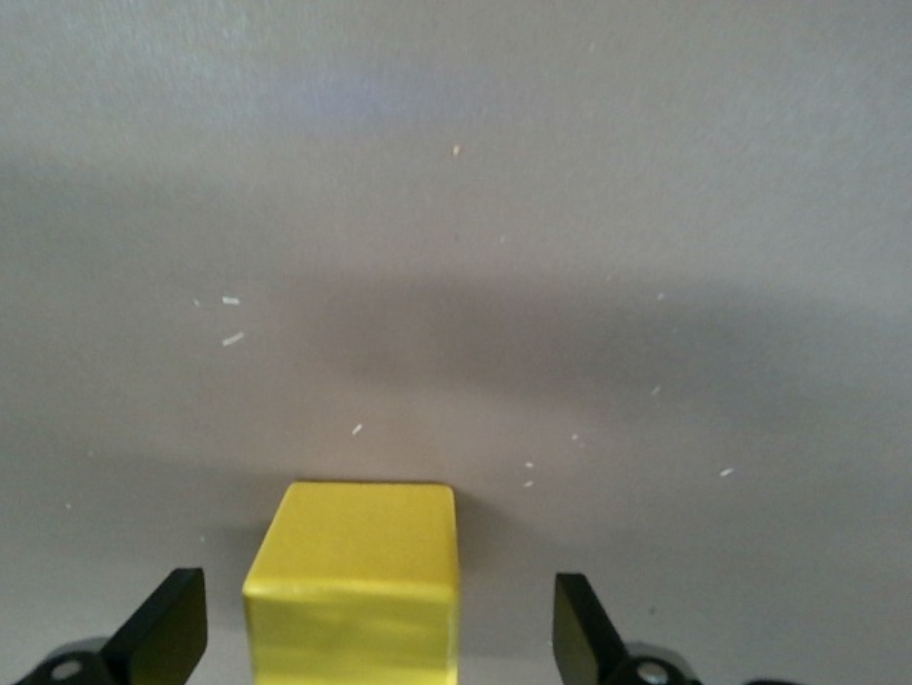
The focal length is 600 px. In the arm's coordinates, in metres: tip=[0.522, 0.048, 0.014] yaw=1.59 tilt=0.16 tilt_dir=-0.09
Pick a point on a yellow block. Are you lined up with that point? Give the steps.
Yellow block: at (356, 604)
Spot straight below the gripper: (385, 587)
Offset right in the picture ≈ -0.004 m
Offset up in the picture ≈ 0.013 m (as if seen from straight overhead; perspective puts the point's pixel below the landing spot)
Picture right, in the arm's axes = (cos(yaw), sin(yaw)) = (cos(1.59), sin(1.59)) = (-0.019, 1.000)
Picture up, in the arm's axes = (-sin(yaw), cos(yaw)) = (-1.000, -0.019)
Move = offset right * picture right + offset up * picture up = -0.004 * (-0.019, 1.000) + 0.013 * (-1.000, -0.019) = (-0.013, -0.004) m
Goal = tip + move = (0.522, 0.048) + (-0.013, -0.004) = (0.509, 0.044) m
Length of the move = sqrt((-0.013)^2 + (-0.004)^2) = 0.014 m
Lined up (within 0.02 m)? 0.014 < 0.02, so yes
